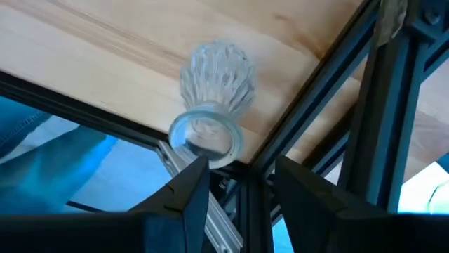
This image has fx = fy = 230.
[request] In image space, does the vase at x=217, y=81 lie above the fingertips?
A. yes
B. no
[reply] A.
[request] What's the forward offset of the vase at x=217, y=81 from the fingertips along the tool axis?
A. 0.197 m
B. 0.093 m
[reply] B.
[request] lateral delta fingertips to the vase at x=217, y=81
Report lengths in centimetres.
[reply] 1.5 cm to the left
